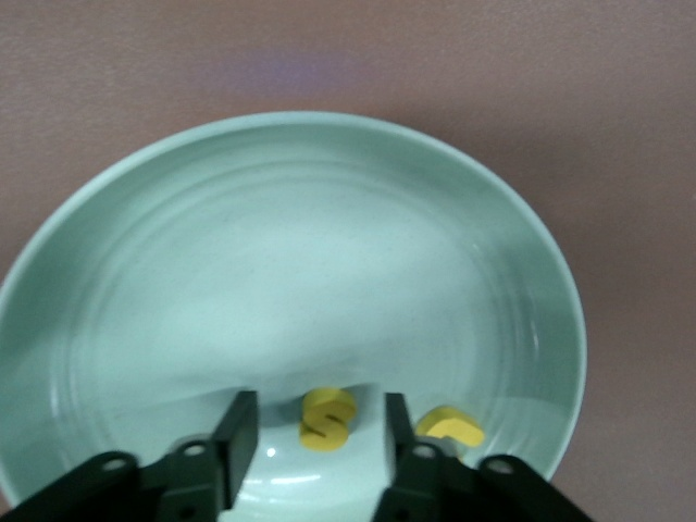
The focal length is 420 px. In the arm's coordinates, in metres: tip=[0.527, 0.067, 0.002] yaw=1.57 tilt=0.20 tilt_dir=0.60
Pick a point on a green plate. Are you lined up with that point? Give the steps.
Green plate: at (281, 255)
Where the gripper would land: (323, 415)
Offset right in the image ≈ -0.012 m
Offset up in the image ≈ 0.065 m
Image right, in the arm's axes = (cos(yaw), sin(yaw)) = (cos(1.57), sin(1.57)) = (0.001, 1.000)
Image up, in the arm's axes = (-sin(yaw), cos(yaw)) = (-1.000, 0.001)
Move = offset right * image right + offset up * image up = -0.012 * (0.001, 1.000) + 0.065 * (-1.000, 0.001) = (-0.065, -0.012) m
New position = tip + move = (0.527, 0.067) + (-0.065, -0.012) = (0.462, 0.055) m
Length of the move = sqrt((-0.065)^2 + (-0.012)^2) = 0.066 m
Lined up (within 0.02 m)? 0.066 >= 0.02, so no
